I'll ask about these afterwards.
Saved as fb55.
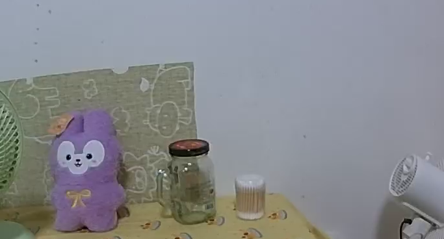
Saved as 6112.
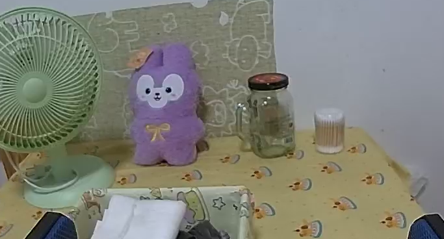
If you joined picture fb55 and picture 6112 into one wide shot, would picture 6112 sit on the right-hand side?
No
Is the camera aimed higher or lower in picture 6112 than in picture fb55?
Lower
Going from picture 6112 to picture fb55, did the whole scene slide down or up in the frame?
Down
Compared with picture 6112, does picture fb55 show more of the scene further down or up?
Up
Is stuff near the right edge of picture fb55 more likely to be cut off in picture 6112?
Yes
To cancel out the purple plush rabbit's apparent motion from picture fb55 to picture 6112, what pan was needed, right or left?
Right
